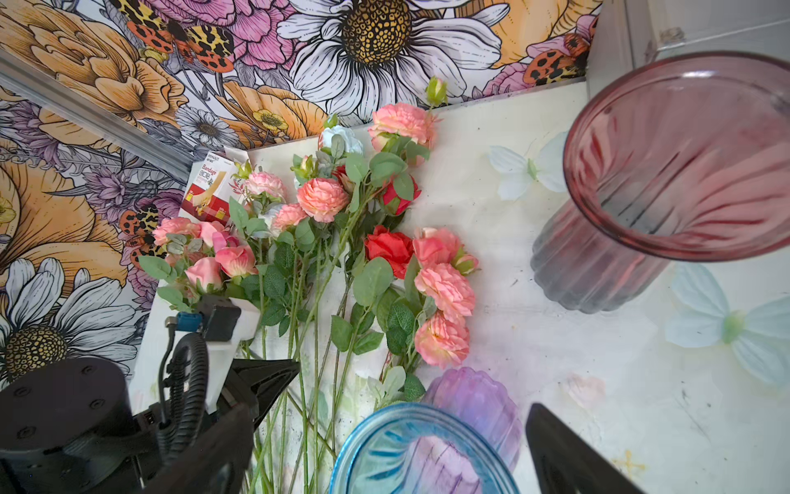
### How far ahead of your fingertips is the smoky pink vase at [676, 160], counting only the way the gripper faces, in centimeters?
10.0 centimeters.

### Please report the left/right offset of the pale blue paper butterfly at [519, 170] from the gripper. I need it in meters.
0.178 meters to the right.

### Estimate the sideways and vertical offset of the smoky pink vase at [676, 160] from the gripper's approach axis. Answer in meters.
0.161 meters to the right and 0.065 meters up.

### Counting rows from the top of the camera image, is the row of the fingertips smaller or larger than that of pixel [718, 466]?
Smaller.

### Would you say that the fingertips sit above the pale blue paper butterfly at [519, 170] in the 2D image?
No.

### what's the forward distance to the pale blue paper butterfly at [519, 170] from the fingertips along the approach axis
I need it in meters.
0.327 meters.

